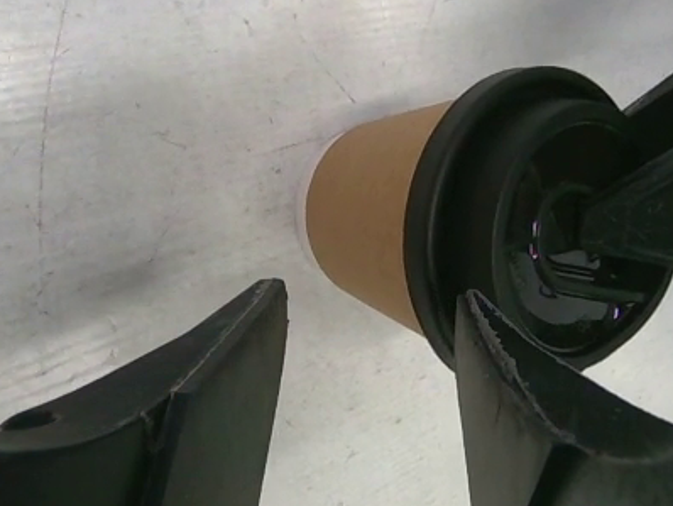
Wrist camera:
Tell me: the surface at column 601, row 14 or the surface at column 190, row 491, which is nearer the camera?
the surface at column 190, row 491
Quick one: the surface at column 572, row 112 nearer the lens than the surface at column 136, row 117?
yes
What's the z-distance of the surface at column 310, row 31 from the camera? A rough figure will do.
~9 in
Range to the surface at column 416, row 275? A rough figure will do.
~6 in
